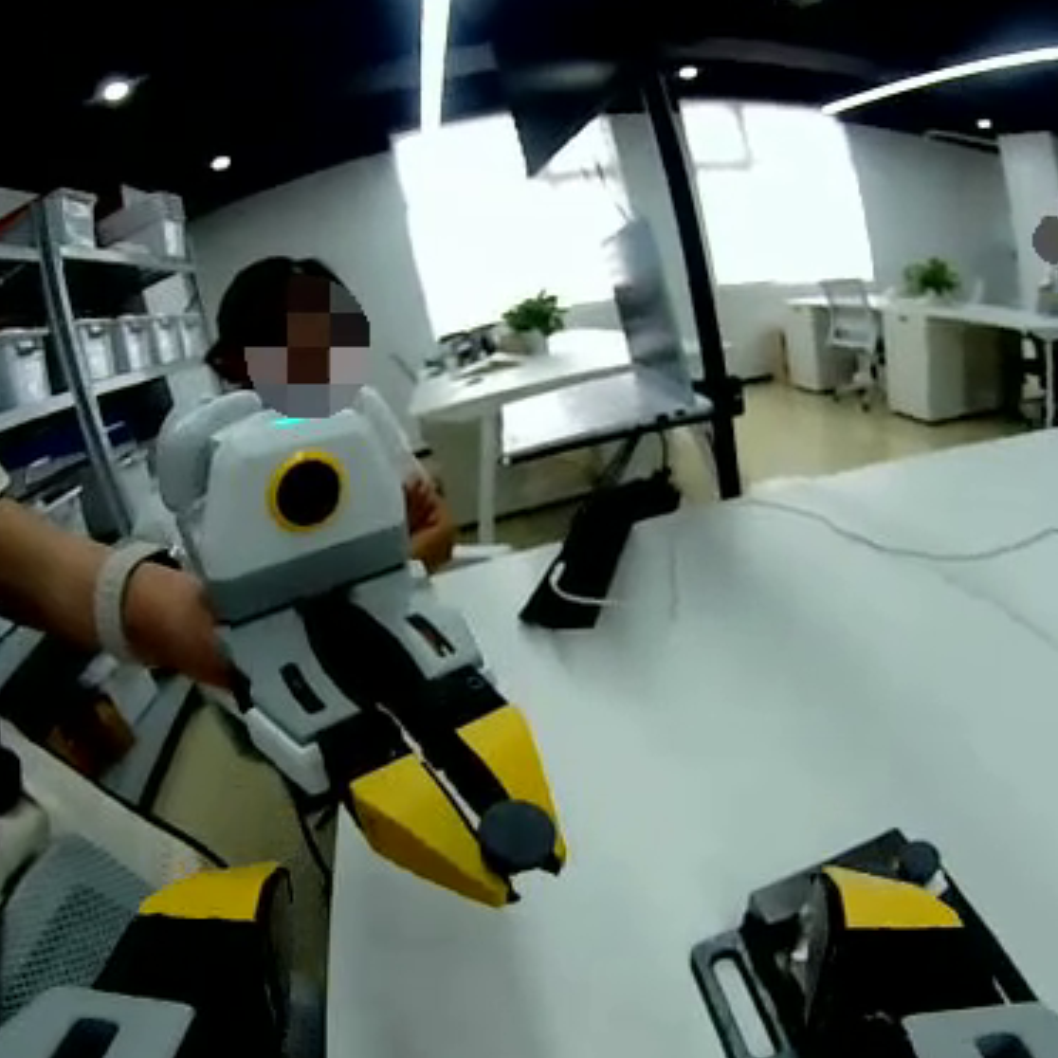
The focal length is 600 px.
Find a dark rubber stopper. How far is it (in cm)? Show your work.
Pixel: (513, 831)
Edges: (479, 837), (556, 837)
Size in the image = 556 − 479 = 77 px
True size ≈ 1.8 cm
Depth = focal length × true size / size in the image = 600 × 1.8 / 77 = 14.0 cm
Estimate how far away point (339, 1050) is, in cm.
22.1
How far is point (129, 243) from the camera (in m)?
2.051
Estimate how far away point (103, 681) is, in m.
1.475
